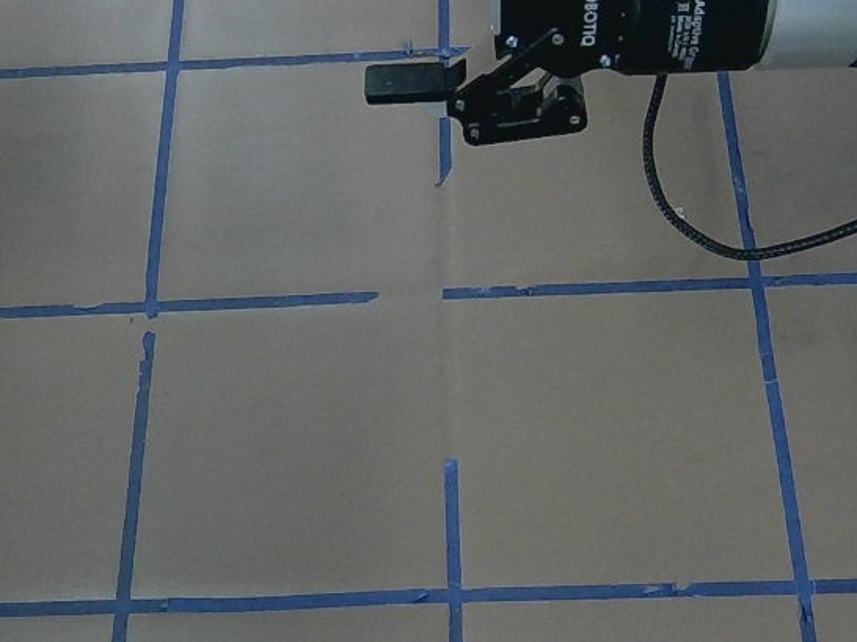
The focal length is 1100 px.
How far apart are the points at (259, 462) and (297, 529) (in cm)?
6.2
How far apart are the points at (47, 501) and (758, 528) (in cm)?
53.0
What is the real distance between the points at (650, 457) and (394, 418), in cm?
19.5
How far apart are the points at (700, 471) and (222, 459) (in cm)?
36.1
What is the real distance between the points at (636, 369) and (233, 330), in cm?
32.0
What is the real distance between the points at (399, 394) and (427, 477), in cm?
7.0
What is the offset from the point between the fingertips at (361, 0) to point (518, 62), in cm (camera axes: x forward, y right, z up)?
0.4, 7.0, -2.7
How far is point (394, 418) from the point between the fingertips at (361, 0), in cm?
41.4
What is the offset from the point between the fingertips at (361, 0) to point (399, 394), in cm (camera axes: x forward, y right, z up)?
36.4, 0.9, -20.3
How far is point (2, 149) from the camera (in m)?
0.966
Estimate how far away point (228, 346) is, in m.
0.874
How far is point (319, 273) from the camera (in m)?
0.902
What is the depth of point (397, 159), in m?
0.941
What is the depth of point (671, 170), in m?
0.913
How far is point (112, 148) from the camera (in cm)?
95.8
